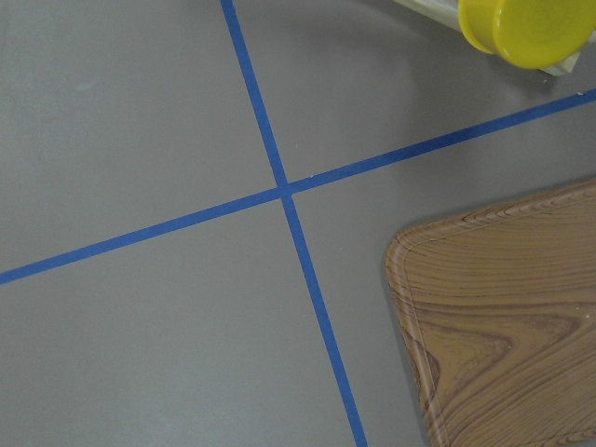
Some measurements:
(1) Camera-to-pixel (562, 250) range?
Solution: Pixel (562, 250) sits about 14.2 inches away.
(2) What is the distance between the camera and pixel (50, 349)?
Solution: Looks like 15.9 inches.
(3) Can you tell how far pixel (469, 297) is from the camera?
Solution: Looks like 14.4 inches.
